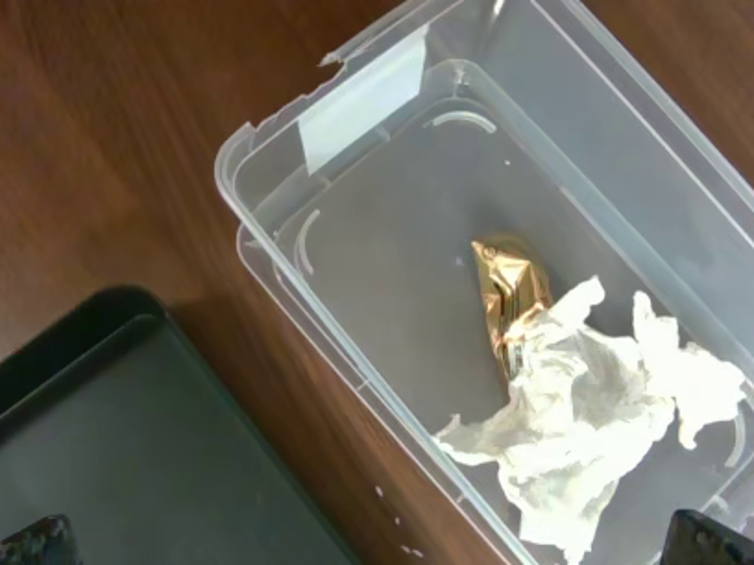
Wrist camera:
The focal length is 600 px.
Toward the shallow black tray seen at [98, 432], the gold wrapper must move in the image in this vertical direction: down.
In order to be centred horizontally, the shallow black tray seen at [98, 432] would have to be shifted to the right.
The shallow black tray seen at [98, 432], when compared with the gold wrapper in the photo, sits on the left.
